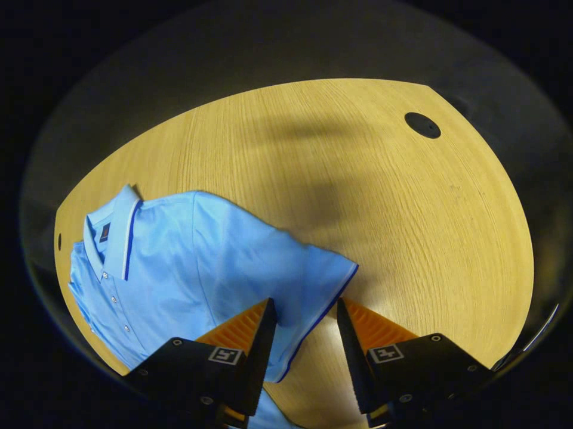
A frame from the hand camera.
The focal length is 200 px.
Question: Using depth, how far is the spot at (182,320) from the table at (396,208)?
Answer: 0.209 metres or so.

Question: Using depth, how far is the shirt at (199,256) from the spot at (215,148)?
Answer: 0.120 metres or so.

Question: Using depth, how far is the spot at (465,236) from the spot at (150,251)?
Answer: 0.298 metres or so.

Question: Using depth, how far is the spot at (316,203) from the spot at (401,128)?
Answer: 0.141 metres or so.

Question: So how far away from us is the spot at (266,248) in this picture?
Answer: Depth: 0.141 metres.

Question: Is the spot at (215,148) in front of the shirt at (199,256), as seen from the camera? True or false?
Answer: False.

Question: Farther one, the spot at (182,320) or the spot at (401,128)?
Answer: The more distant is the spot at (401,128).

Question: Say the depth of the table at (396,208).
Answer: About 0.138 metres from the camera.

